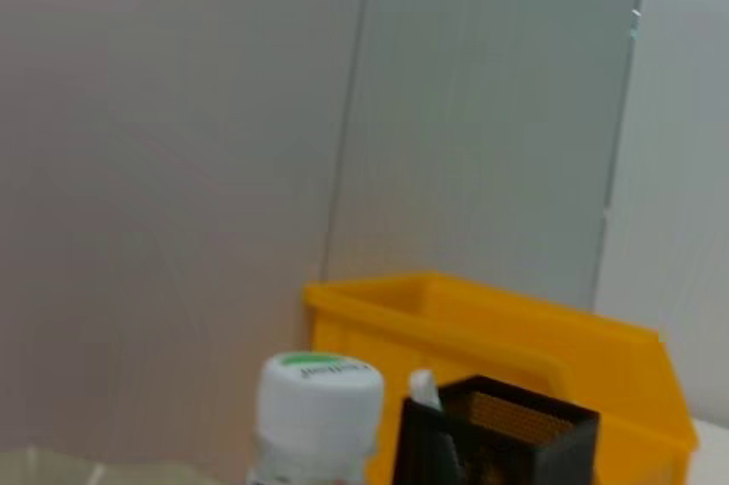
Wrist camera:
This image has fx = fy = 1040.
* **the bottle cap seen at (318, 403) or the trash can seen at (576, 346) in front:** the bottle cap
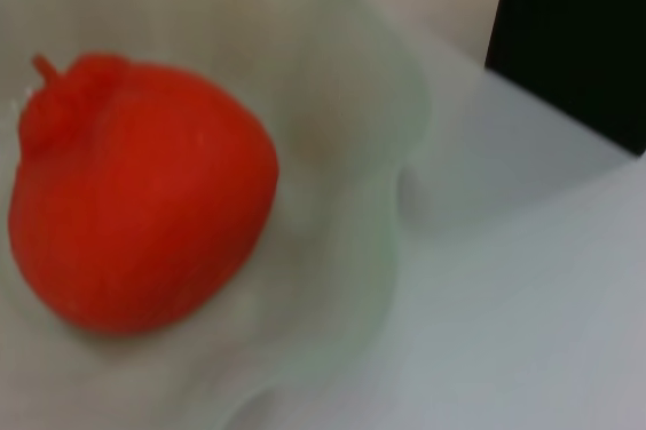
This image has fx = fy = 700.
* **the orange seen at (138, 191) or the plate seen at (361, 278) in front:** the orange
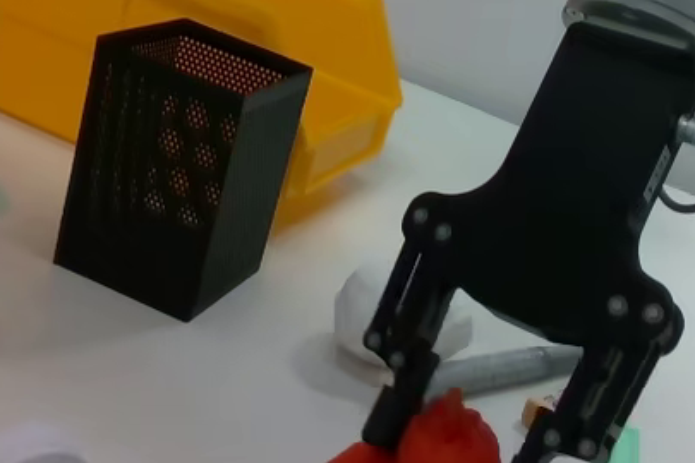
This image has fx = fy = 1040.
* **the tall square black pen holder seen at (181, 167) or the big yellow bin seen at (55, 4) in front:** the tall square black pen holder
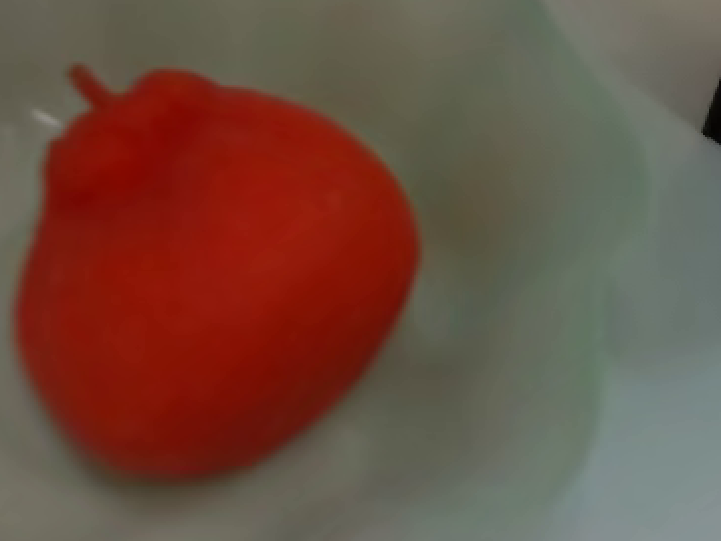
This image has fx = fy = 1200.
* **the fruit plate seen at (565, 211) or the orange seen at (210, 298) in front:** the orange
